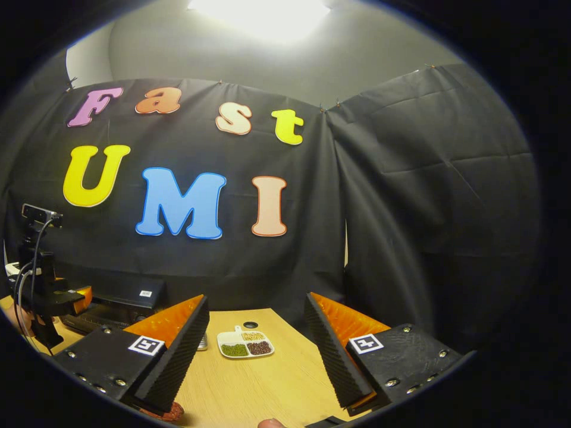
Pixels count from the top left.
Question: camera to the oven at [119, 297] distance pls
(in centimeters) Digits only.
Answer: 27.6

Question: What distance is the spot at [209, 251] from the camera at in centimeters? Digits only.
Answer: 67.2

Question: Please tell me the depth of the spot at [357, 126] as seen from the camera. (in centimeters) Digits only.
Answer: 95.0

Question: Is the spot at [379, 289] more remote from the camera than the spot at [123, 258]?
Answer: yes

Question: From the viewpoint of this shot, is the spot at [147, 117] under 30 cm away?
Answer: no

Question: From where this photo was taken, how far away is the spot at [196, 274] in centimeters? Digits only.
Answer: 63.1

